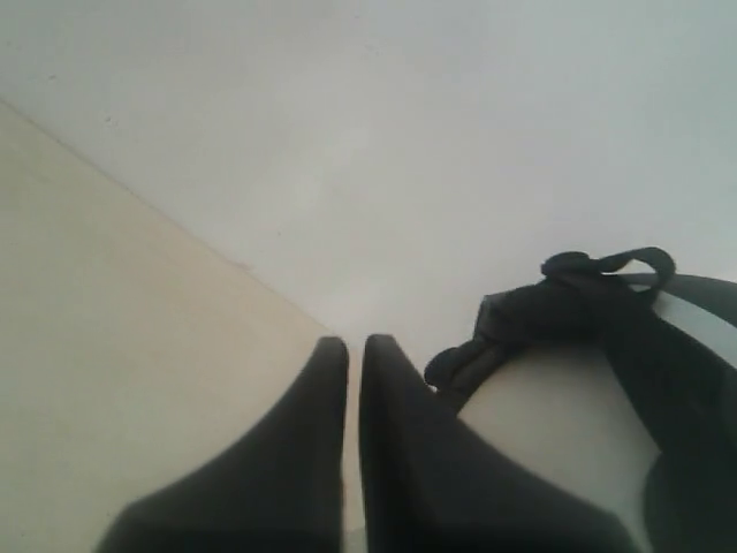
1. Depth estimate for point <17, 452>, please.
13.4in
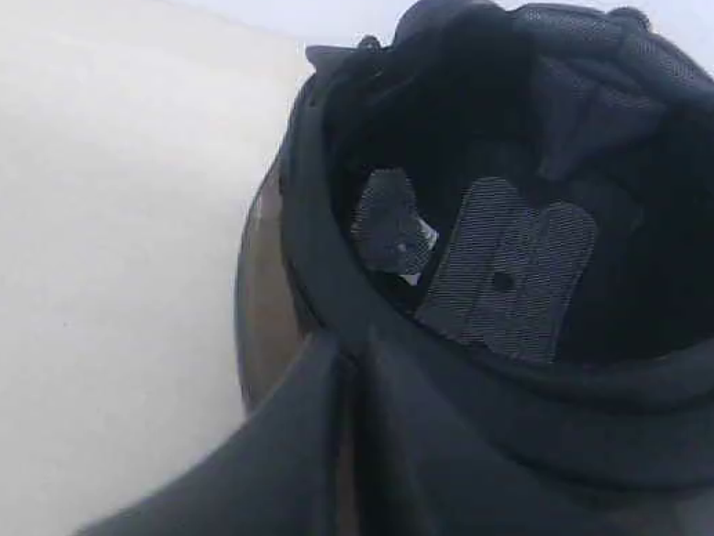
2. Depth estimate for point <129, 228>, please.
15.3in
